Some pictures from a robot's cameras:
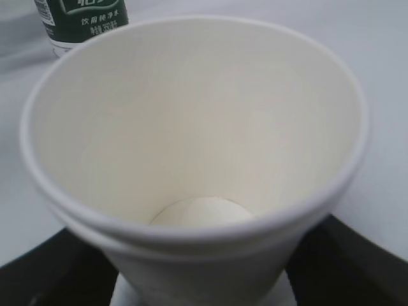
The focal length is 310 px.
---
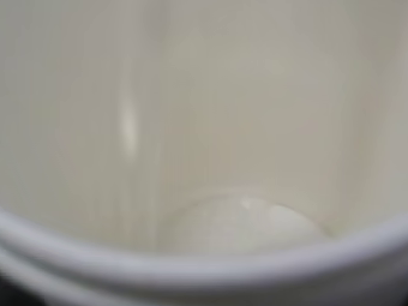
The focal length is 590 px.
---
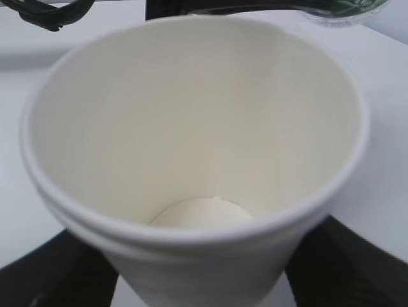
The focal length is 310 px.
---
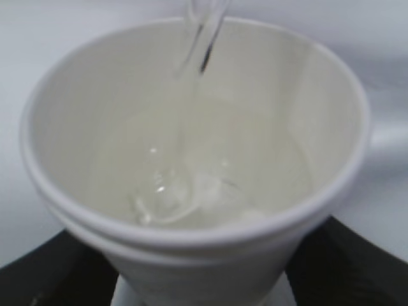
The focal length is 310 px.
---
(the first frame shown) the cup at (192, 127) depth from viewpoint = 0.124 m
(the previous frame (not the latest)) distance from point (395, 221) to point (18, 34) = 0.484 m
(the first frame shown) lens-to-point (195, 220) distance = 0.139 m
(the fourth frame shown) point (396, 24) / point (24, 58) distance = 0.320 m
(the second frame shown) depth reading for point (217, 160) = 0.147 m
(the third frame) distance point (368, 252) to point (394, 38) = 0.492 m
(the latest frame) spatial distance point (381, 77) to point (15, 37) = 0.282 m
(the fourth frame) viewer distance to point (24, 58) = 0.231 m
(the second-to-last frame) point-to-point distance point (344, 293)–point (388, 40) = 0.469 m
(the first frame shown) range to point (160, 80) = 0.109 m
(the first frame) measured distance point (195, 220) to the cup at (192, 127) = 0.043 m
